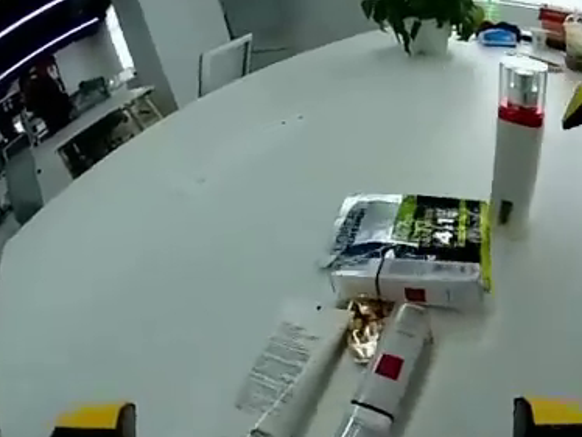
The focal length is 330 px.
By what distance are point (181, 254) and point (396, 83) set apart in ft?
1.917

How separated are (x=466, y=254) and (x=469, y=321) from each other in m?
0.068

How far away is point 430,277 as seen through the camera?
0.221 meters

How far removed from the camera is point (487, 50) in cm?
86.0

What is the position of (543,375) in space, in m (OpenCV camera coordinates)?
(0.176, 0.107, 0.161)

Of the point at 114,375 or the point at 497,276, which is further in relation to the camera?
the point at 114,375

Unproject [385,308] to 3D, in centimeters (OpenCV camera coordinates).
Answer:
(7.4, 7.1, 24.7)

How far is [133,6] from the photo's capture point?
2.087m

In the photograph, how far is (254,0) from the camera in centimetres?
286.6

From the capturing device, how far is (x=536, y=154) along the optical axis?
0.678ft

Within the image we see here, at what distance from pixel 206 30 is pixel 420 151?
2.821m

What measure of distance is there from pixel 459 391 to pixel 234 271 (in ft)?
0.781

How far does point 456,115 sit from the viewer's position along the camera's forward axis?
48.8 centimetres

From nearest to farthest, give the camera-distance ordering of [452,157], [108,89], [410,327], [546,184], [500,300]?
[410,327] → [500,300] → [546,184] → [452,157] → [108,89]

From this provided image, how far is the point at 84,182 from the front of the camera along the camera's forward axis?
2.494 feet

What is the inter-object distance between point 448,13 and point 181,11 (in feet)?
7.844

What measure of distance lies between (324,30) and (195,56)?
117.3cm

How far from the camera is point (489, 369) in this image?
18.2 centimetres

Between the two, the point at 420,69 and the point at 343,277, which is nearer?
the point at 343,277

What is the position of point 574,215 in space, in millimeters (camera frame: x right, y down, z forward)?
(303, -14, 258)

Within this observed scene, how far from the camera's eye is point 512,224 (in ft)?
0.832

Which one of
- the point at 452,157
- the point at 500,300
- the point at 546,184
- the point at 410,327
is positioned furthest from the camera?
the point at 452,157

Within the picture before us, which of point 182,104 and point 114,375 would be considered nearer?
point 114,375
